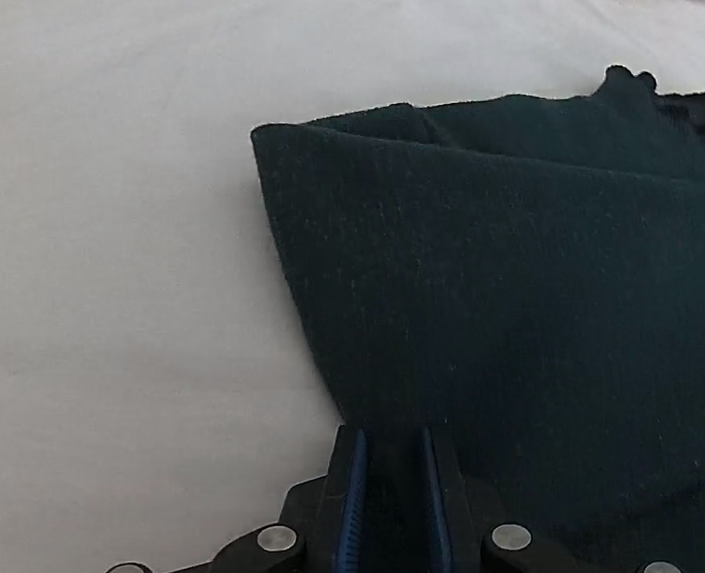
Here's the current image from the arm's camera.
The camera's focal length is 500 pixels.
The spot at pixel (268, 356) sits 0.153 m from the camera.
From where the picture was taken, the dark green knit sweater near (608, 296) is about 0.137 m away.
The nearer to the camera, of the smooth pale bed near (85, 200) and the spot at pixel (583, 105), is the smooth pale bed near (85, 200).
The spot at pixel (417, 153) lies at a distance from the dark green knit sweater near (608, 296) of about 0.082 m.
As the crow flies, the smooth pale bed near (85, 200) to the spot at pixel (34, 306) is 0.056 m.
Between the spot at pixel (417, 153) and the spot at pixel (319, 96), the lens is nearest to the spot at pixel (417, 153).
